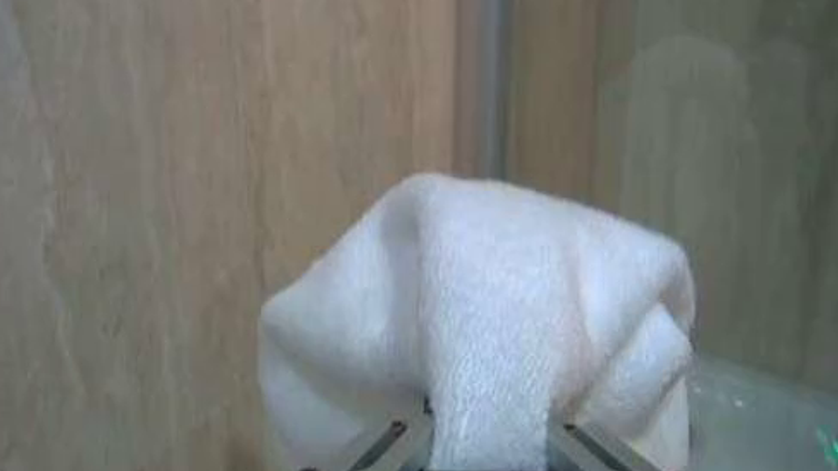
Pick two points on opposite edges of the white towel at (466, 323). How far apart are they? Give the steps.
Real span ≈ 17.6 cm
Edges: (261, 316), (688, 331)
Apparent span = √((688 - 261)² + (331 - 316)²) = 427 px
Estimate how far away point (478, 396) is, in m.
0.162
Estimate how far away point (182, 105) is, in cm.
28.0
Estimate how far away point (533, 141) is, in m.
0.519
